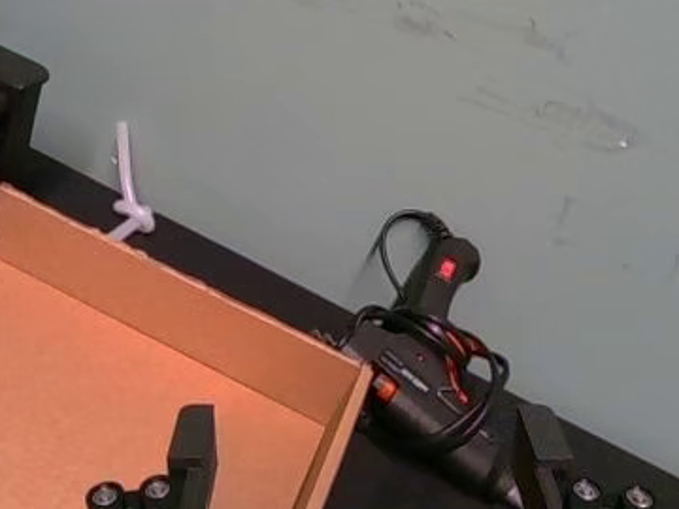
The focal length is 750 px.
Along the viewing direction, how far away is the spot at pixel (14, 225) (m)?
0.349 m.
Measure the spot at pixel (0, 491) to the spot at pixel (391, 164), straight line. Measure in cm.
23.6 cm.
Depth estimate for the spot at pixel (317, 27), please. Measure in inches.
14.8 in.
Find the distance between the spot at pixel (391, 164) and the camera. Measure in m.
0.396 m.
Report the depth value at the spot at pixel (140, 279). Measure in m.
0.342 m.
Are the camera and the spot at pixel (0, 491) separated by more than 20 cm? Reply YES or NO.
YES.
